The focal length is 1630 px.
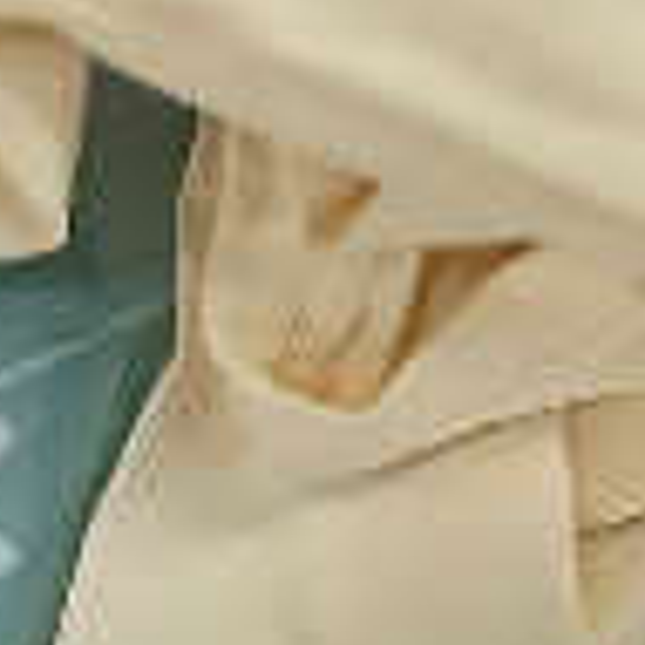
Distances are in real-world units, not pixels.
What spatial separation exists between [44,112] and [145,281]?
4.6cm

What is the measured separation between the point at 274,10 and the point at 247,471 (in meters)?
0.086

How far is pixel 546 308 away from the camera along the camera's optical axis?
30.6cm

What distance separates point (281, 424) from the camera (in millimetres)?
289

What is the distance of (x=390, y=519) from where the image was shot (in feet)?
1.071

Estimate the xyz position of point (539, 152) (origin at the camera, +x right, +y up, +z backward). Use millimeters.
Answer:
(36, 28, -286)

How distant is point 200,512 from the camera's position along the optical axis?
310mm

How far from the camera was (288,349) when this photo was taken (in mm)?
289

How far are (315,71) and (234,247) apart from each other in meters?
0.032

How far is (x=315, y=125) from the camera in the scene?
277 mm

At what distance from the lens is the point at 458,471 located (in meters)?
0.325

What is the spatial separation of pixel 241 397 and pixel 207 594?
5.3cm

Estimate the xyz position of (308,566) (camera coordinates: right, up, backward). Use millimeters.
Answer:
(-3, -49, -325)

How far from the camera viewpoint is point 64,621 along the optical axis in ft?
1.007

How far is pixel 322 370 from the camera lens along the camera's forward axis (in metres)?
0.293

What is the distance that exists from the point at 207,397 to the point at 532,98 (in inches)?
3.01

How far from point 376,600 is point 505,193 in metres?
0.092

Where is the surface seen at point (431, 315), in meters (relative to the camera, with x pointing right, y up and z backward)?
(0.020, 0.001, -0.301)
